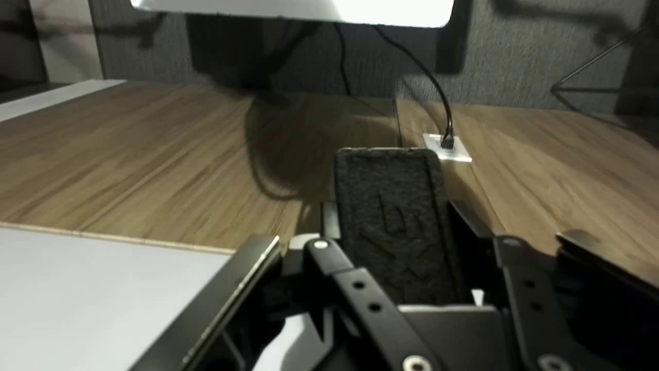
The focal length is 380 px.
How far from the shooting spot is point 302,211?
56.6cm

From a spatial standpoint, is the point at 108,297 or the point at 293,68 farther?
the point at 293,68

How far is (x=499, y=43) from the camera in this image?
44.39 inches

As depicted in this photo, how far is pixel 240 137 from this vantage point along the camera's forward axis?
2.760 ft

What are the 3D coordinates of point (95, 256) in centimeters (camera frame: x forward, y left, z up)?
(45.3, 27.9, -8.5)

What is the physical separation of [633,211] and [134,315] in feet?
2.374

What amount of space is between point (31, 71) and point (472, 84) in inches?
59.69

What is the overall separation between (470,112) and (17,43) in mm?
1505

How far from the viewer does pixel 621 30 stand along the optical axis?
41.98 inches

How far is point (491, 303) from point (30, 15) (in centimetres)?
171.6

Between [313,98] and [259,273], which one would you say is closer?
[259,273]

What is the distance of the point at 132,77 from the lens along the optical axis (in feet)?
4.417

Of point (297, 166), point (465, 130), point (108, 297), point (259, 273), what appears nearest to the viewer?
point (259, 273)

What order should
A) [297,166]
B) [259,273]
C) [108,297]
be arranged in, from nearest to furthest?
[259,273], [108,297], [297,166]

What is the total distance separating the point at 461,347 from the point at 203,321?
2.33 inches

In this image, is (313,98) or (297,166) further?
(313,98)

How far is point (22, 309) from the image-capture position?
0.374 meters

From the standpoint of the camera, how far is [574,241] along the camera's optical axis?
0.120m

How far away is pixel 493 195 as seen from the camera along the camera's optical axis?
64.5 centimetres

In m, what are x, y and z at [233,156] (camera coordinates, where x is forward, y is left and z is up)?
(0.747, 0.188, 0.059)

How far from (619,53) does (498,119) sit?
40.7 centimetres

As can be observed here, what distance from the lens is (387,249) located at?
14.7cm

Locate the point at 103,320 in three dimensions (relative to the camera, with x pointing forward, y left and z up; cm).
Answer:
(36.7, 21.9, -13.1)
